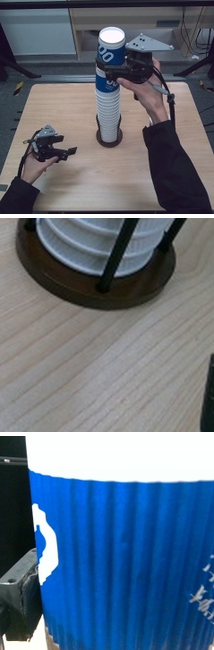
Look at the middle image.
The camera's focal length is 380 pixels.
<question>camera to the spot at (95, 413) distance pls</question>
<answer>roughly 19 cm</answer>
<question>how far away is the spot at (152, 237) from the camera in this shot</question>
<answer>roughly 23 cm</answer>
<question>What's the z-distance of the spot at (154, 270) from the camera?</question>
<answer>roughly 26 cm</answer>
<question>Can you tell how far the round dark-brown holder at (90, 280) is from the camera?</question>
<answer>roughly 23 cm</answer>
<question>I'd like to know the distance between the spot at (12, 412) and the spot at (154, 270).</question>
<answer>roughly 13 cm</answer>
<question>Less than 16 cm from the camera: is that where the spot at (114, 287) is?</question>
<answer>no</answer>
